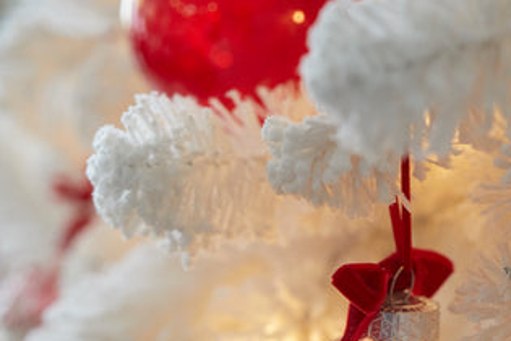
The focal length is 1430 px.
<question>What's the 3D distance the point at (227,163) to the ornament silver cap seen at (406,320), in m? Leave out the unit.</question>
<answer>0.080</answer>
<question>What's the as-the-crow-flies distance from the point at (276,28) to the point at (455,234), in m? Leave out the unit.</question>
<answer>0.100</answer>
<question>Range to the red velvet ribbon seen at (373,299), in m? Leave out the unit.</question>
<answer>0.436</answer>
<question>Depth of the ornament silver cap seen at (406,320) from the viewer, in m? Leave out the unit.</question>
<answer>0.437</answer>
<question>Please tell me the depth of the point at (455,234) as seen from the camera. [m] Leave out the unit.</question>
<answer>0.528</answer>
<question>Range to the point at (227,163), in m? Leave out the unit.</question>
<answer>0.463</answer>
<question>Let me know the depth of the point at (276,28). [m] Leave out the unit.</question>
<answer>0.516</answer>
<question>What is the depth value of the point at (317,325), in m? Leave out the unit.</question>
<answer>0.542</answer>
